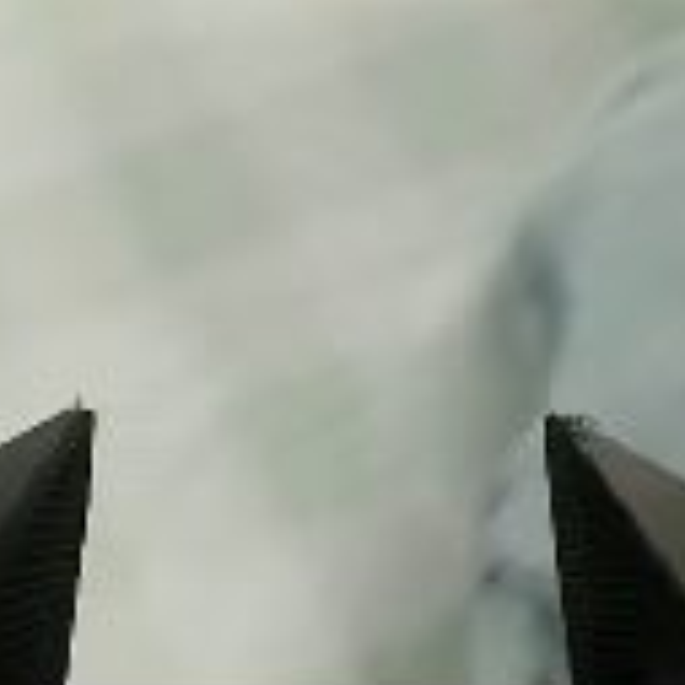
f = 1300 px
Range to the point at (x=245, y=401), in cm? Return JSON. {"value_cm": 34.9}
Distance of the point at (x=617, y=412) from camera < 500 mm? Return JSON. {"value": true}
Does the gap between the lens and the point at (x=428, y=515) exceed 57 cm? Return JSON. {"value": false}
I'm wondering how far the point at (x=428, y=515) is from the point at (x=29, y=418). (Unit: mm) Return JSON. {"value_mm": 109}
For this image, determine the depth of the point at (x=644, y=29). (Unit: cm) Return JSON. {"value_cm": 36.6}
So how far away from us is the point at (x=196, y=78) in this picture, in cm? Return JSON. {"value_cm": 35.1}
